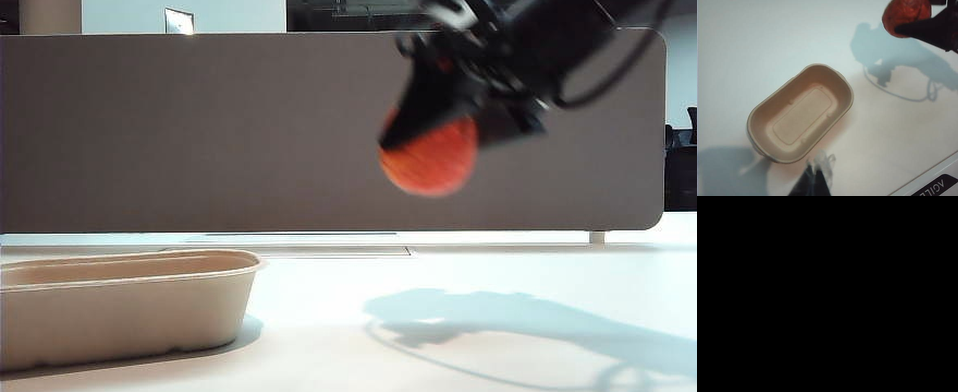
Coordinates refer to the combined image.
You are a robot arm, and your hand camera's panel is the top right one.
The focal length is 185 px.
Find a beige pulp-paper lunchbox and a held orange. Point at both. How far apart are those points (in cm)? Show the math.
Beige pulp-paper lunchbox: pixel (754, 116), depth ≈ 30.5 cm
Held orange: pixel (905, 17), depth ≈ 28.3 cm
Offset in the image plane ≈ 28.4 cm
Depth offset = 30.5 − 28.3 = 2.2 cm
Total distance = √(offset in the image plane² + depth offset²) = √(28.4² + 2.2²) = 28.5 cm
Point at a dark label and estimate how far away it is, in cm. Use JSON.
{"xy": [937, 185], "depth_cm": 35.9}
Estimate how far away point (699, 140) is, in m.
0.320
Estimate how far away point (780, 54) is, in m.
0.400
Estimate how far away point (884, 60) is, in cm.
44.0
